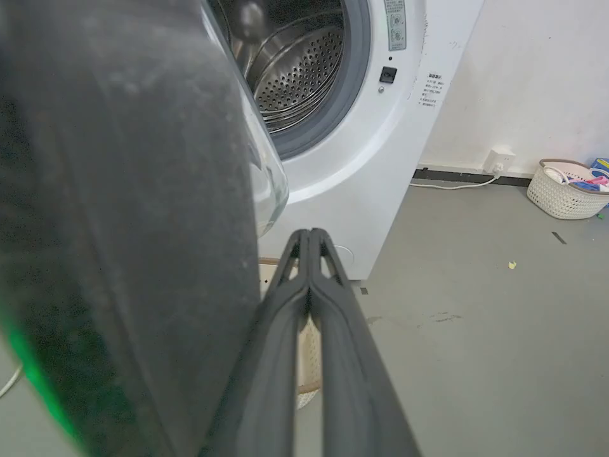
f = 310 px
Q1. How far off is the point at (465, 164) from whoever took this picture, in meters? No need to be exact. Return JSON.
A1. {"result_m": 1.19}

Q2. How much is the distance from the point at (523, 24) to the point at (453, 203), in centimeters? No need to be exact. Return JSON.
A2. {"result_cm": 60}

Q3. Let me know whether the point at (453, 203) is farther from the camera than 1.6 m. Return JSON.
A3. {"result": false}

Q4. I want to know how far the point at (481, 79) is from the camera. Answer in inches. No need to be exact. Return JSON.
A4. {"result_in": 38}

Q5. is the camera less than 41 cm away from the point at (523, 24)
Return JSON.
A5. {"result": false}

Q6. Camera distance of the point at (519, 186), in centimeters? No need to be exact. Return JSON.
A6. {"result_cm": 128}

